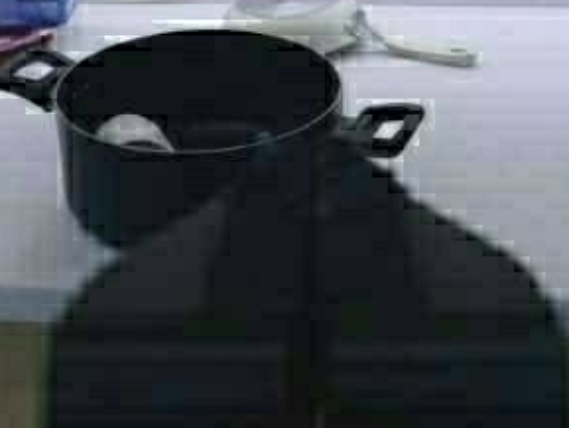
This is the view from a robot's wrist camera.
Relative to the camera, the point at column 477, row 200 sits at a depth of 1002mm.
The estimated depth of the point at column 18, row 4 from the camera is 1266mm.
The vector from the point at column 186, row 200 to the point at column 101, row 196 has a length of 75mm.
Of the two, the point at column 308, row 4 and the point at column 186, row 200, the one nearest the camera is the point at column 186, row 200.
